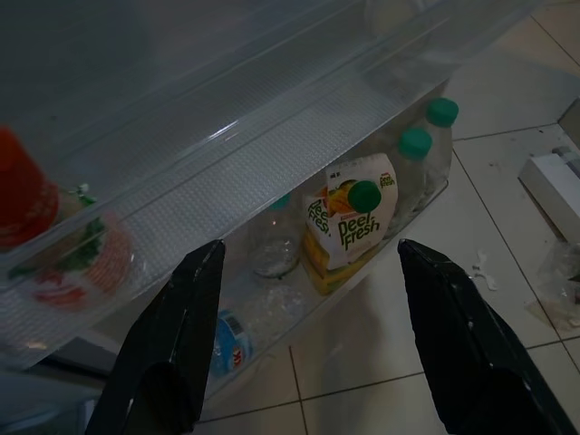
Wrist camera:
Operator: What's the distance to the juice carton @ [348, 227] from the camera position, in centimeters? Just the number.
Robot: 31.6
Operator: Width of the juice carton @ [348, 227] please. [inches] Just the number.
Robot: 2.9
